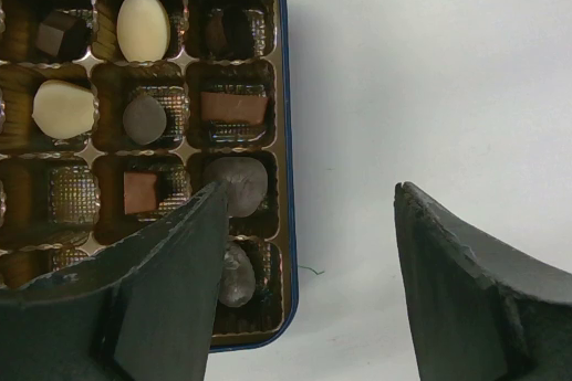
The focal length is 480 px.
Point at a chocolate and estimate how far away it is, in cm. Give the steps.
Position in the image: (143, 116)
Edge pixels: (128, 104), (160, 136)
Apparent size = √((160 − 128)² + (136 − 104)²) = 45 px
Actual size ≈ 2.4 cm
Distance = focal length × actual size / apparent size = 480 × 2.4 / 45 = 25.6 cm
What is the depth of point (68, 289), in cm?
6.8
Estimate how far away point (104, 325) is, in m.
0.062
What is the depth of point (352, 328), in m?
0.275
